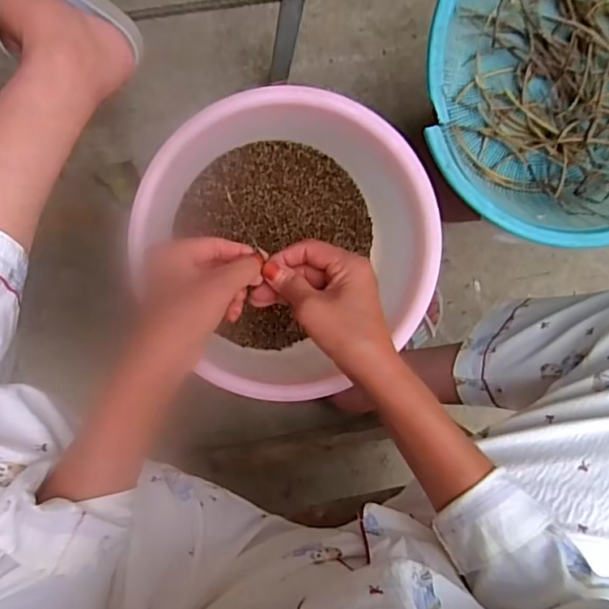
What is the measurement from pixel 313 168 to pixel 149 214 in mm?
178

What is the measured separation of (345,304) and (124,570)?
0.261 meters

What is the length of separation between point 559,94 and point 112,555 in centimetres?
62.8

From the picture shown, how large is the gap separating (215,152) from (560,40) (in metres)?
0.387

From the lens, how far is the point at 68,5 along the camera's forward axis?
0.516 meters

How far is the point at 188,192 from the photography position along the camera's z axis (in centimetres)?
54.2

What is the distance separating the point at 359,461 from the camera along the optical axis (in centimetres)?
85.6

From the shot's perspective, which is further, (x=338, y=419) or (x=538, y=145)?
(x=338, y=419)

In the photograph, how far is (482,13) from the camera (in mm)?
597

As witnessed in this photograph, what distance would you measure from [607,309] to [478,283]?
325mm

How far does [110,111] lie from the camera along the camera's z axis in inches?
31.16

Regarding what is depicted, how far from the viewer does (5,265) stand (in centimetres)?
41.0

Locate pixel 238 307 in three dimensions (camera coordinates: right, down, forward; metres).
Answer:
(-0.056, 0.003, 0.430)

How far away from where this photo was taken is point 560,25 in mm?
614

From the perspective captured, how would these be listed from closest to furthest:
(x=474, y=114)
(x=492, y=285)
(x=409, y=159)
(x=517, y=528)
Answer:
(x=517, y=528), (x=409, y=159), (x=474, y=114), (x=492, y=285)

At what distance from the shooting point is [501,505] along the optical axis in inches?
15.31

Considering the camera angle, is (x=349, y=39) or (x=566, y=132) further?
(x=349, y=39)

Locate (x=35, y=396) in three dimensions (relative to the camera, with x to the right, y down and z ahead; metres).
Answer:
(-0.205, 0.070, 0.384)

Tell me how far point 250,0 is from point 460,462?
52.3 cm

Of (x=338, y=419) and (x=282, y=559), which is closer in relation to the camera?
(x=282, y=559)

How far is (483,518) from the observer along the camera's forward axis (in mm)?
389

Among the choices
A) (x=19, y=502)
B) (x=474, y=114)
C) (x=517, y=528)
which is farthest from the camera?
(x=474, y=114)

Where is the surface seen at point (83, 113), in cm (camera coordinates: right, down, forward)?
(-21.6, -18.3, 50.7)
